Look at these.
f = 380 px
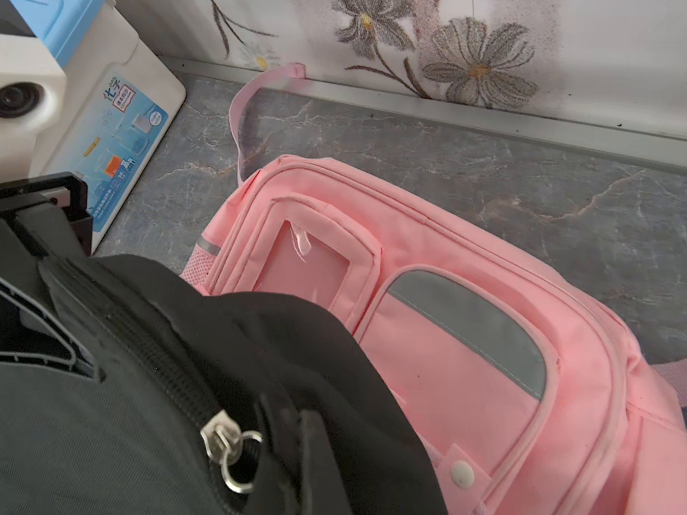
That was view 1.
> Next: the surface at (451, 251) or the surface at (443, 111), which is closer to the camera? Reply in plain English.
The surface at (451, 251), I think.
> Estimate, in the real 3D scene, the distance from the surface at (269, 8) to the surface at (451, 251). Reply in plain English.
roughly 0.310 m
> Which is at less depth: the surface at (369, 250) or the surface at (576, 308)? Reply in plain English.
I'd say the surface at (576, 308).
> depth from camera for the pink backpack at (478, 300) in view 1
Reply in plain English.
Its depth is about 0.258 m.
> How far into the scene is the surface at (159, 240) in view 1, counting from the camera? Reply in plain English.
Approximately 0.465 m.
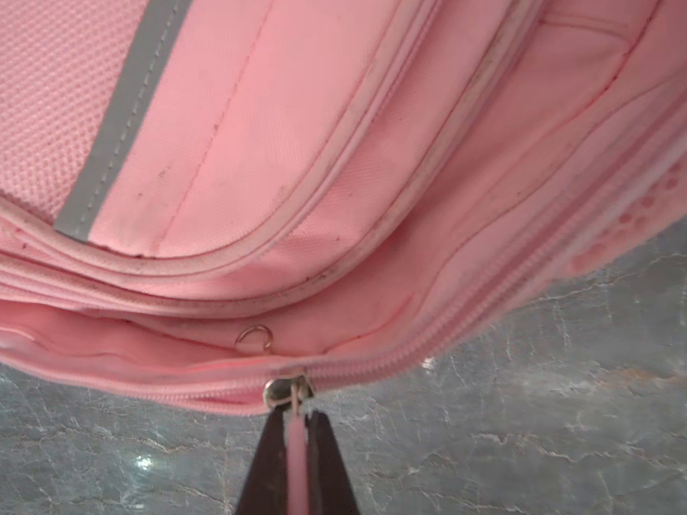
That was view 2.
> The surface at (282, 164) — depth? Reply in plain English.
Looks like 0.103 m.
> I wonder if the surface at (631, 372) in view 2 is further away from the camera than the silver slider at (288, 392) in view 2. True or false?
true
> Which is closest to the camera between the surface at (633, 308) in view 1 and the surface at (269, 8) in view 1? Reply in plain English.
The surface at (633, 308) in view 1 is nearer the lens.
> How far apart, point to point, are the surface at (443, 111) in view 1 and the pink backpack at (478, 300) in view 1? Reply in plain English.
Just about 0.204 m.
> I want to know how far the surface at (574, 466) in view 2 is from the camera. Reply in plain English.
The surface at (574, 466) in view 2 sits about 0.210 m away.
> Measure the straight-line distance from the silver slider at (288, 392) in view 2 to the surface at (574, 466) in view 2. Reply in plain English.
Close to 0.177 m.
